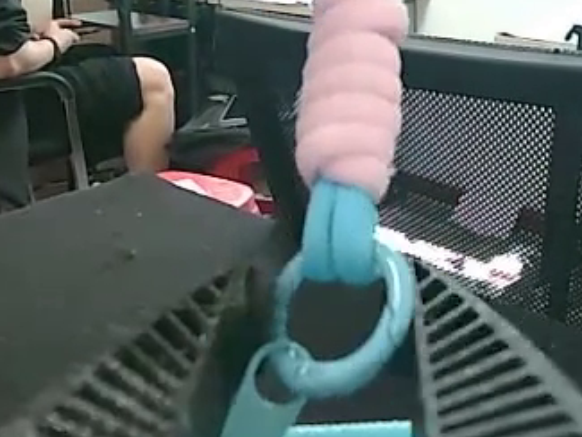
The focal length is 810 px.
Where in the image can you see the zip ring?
[323,382]

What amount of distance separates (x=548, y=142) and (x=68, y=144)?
148.4 cm

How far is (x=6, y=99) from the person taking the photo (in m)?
1.721

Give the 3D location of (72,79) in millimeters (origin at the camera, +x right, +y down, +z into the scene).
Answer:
(-480, -306, 1785)

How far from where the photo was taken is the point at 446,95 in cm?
53.9

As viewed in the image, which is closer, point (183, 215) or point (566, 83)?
point (566, 83)

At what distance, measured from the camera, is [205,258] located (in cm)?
62.4

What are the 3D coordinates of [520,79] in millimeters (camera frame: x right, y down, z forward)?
(144, -87, 494)

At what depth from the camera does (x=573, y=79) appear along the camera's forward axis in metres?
0.477

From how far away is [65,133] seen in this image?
5.986 ft

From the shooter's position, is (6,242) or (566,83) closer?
(566,83)

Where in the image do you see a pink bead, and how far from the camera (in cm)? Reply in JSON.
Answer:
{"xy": [350, 85], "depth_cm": 14.5}

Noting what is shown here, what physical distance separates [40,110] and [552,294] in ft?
4.773

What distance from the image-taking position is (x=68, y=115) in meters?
1.796

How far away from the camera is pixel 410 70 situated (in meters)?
0.532

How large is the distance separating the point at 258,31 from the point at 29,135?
4.412 feet

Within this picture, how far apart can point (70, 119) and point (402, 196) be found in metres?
1.333

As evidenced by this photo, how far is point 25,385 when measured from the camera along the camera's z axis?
0.491 metres
